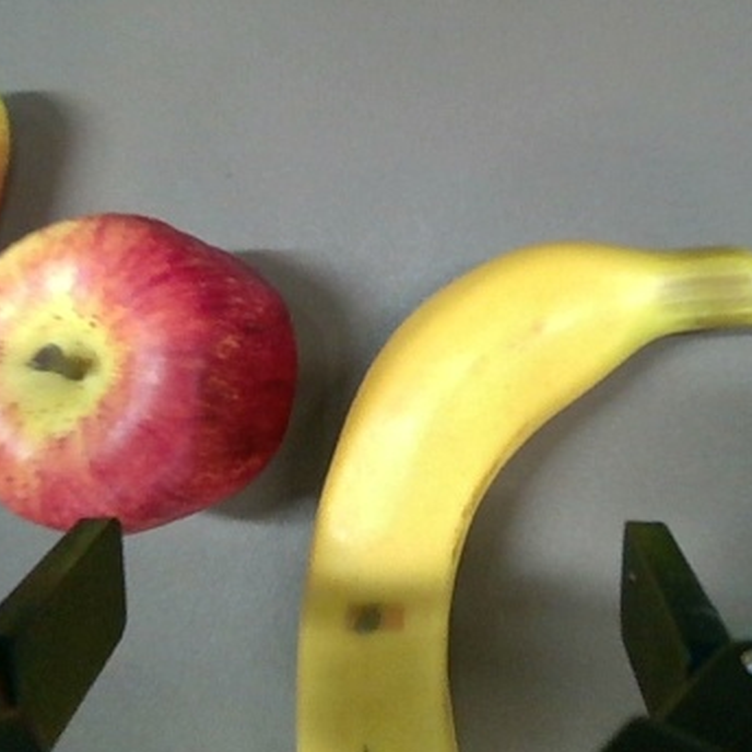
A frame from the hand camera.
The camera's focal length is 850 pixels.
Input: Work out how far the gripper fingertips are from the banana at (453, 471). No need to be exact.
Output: 1 inch
